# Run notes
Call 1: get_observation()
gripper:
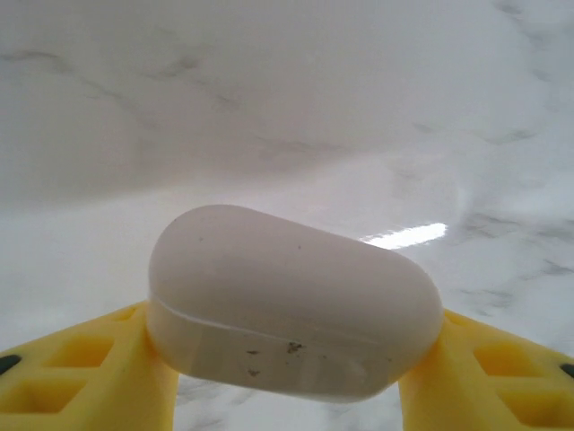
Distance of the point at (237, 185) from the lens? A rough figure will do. 5 inches
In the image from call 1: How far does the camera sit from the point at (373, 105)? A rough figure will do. 5 inches
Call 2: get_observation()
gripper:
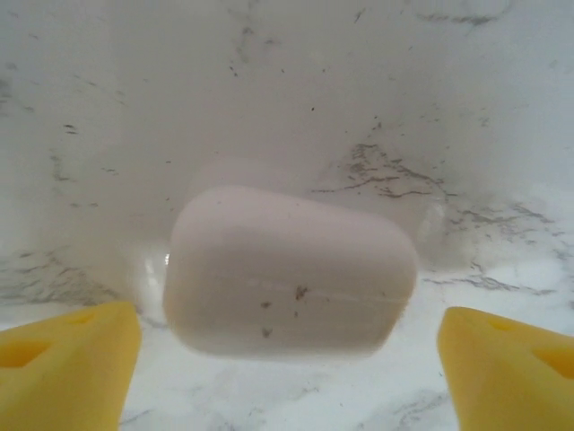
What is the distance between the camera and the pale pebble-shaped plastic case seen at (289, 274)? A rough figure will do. 3 inches
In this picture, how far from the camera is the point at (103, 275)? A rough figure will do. 4 inches
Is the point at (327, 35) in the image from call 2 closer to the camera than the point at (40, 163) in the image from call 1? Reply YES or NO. YES
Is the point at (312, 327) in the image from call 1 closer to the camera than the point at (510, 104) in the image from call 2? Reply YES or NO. YES
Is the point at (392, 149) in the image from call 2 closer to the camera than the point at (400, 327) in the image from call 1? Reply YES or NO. NO
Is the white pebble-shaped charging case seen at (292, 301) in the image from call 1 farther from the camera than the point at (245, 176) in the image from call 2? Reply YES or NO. NO
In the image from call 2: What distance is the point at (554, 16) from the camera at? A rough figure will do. 3 inches
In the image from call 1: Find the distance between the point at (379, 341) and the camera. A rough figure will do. 3 inches
